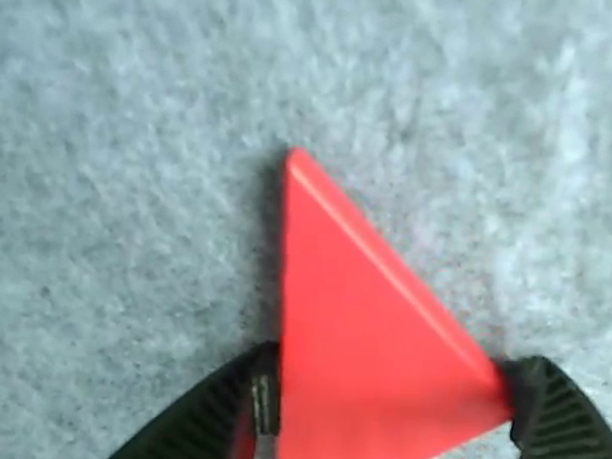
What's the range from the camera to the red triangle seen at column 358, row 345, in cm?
10.5 cm
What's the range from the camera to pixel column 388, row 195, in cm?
10.0 cm
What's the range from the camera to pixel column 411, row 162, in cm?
9.6 cm
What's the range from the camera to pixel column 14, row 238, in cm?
11.6 cm
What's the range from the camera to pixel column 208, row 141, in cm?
10.1 cm
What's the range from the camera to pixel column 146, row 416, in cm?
13.5 cm
